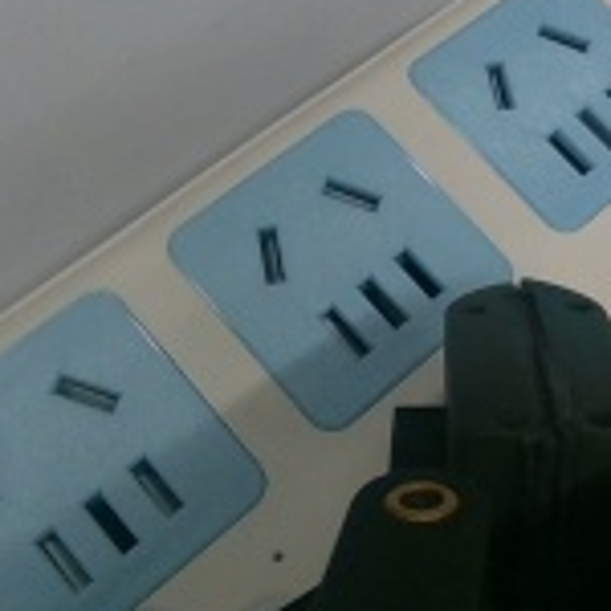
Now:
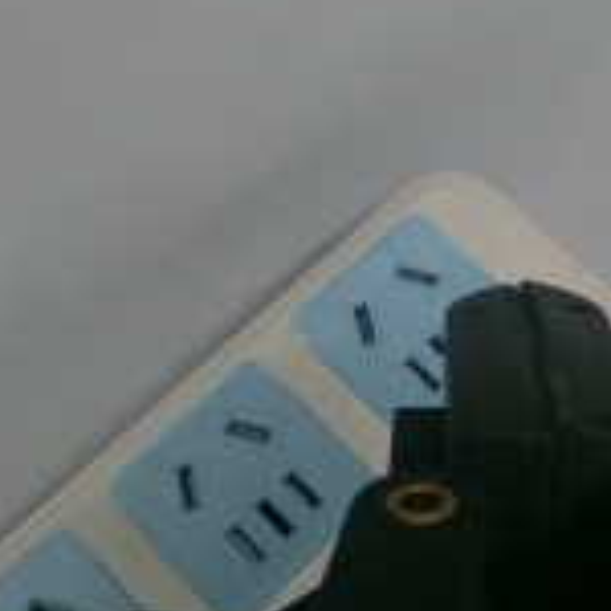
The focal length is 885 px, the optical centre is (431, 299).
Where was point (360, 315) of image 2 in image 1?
[494, 75]
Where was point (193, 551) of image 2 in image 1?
[276, 334]
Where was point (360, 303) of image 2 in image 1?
[494, 60]
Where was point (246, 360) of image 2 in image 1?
[349, 108]
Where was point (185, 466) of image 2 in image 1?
[267, 228]
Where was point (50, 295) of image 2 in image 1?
[73, 42]
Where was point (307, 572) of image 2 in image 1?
[422, 374]
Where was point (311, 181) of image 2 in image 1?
out of view
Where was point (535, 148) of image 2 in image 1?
out of view
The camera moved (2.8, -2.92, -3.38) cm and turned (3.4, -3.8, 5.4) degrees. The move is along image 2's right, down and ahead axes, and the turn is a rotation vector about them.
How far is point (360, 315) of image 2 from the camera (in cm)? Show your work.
Same point in image 1: (494, 75)
Lens distortion: small
Corrected for the turn = (494, 75) rotated by (-3.4, 3.8, -5.4) degrees = (533, 121)
Shift in y = 121 − 315 = -194 px
Pixels from centre = 121 − 299 = -178 px
Depth = (focal length × move down − pixels from centre × move ahead) / shift = (885 × (-2.92) − (-178) × (-3.38)) / (-194) = (-2584.2 − 601.64) / (-194) = -3185.84 / (-194) = 16.4 cm
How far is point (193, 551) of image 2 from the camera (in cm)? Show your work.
Same point in image 1: (276, 334)
Lens distortion: small
Corrected for the turn = (276, 334) rotated by (-3.4, 3.8, -5.4) degrees = (342, 398)
Shift in y = 398 − 551 = -153 px
Pixels from centre = 398 − 299 = 99 px
Depth = (focal length × move down − pixels from centre × move ahead) / shift = (885 × (-2.92) − 99 × (-3.38)) / (-153) = (-2584.2 − (-334.62)) / (-153) = -2249.58 / (-153) = 14.7 cm
